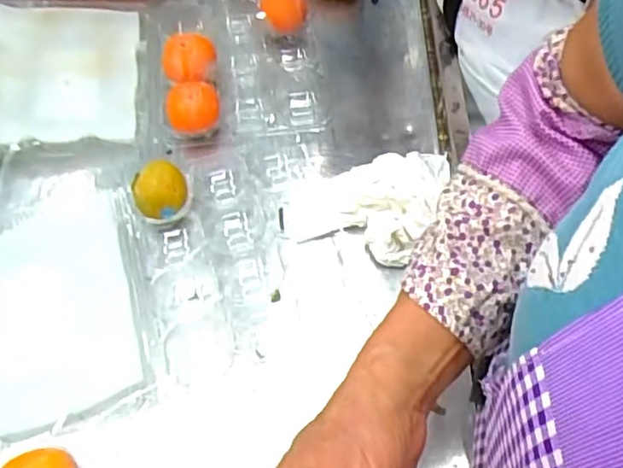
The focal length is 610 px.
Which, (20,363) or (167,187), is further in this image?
(167,187)

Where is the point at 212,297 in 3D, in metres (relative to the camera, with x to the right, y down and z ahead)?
(-0.083, 0.054, 0.519)

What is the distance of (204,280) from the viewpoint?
526 millimetres

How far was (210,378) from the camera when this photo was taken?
0.47m

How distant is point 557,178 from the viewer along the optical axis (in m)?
0.35

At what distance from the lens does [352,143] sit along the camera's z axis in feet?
2.03

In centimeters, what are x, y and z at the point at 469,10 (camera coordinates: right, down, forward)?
(15.9, -22.3, 61.5)

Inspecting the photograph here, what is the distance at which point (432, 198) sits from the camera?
55.9cm

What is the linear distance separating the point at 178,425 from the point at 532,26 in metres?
0.45

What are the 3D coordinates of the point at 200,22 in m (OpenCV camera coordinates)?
(-0.132, -0.250, 0.725)

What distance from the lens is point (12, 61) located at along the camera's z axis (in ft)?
2.12

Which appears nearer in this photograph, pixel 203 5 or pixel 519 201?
pixel 519 201

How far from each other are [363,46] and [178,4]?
22.4 cm

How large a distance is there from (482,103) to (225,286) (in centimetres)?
32.8

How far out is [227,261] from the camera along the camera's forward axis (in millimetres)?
538

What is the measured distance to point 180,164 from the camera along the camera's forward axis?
614 mm

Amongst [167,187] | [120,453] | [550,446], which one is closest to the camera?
[550,446]

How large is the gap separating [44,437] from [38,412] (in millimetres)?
25

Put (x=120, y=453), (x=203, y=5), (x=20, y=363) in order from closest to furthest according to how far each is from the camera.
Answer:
(x=120, y=453) → (x=20, y=363) → (x=203, y=5)

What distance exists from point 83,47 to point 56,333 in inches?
13.85

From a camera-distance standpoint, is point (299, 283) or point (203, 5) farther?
point (203, 5)

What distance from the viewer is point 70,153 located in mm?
603

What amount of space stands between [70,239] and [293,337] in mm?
219
